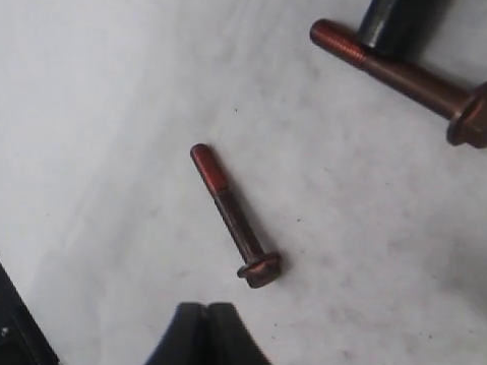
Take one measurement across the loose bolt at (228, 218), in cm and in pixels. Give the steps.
Real span ≈ 6.9 cm
Opposite edges: (193, 162), (270, 282)
Span in the image = sqrt((270 - 193)^2 + (282 - 162)^2) = 143 px
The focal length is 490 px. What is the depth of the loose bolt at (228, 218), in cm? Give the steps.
Distance = focal length * real span / span in the image = 490 * 6.9 / 143 = 23.6 cm
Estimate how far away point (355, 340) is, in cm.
19.9
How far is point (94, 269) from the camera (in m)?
0.350
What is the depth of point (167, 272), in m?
0.286
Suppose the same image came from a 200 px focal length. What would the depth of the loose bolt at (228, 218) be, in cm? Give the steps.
Distance = focal length * real span / span in the image = 200 * 6.9 / 143 = 9.7 cm
